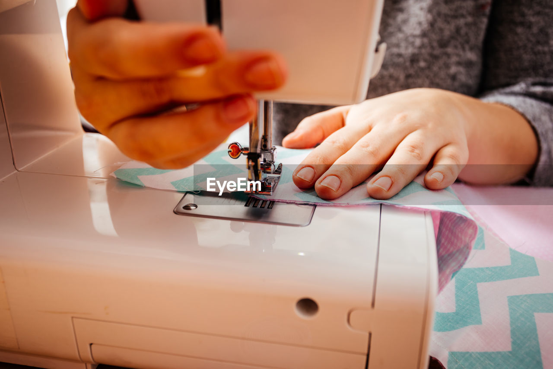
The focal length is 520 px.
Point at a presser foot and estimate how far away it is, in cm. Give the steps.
Location: (259, 168)
Edge pixels: (235, 142), (276, 187)
Size in the image = √((276 − 235)² + (187 − 142)²) = 61 px
Physical size ≈ 3.9 cm
Distance from the camera = focal length × physical size ÷ size in the image = 520 × 3.9 ÷ 61 = 33.2 cm
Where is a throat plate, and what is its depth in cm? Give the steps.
Location: (243, 209)
Edge pixels: (178, 203), (312, 215)
Size in the image = √((312 − 178)² + (215 − 203)²) = 135 px
Physical size ≈ 8.5 cm
Distance from the camera = focal length × physical size ÷ size in the image = 520 × 8.5 ÷ 135 = 32.7 cm
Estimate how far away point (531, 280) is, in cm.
35.8
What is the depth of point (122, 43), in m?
0.258
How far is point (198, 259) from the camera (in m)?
0.286
